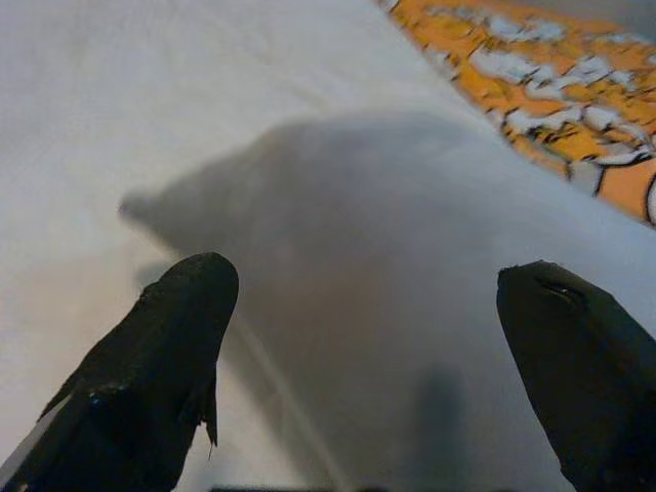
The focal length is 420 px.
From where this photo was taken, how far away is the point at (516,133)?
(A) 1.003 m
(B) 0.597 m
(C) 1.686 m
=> B
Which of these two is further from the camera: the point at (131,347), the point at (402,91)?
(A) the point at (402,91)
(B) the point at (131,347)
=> A
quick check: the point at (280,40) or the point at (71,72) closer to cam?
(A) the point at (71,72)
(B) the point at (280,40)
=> A
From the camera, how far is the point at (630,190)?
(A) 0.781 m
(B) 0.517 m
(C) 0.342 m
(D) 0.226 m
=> B
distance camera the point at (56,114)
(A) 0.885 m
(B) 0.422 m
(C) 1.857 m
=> B
